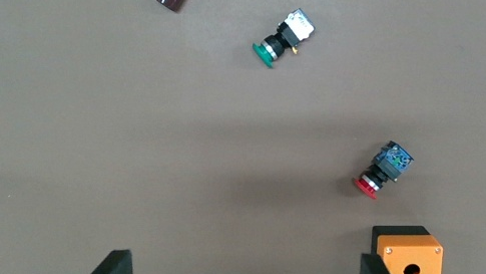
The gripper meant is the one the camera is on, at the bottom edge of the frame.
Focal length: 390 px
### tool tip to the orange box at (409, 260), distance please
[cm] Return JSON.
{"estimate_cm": 40.4}

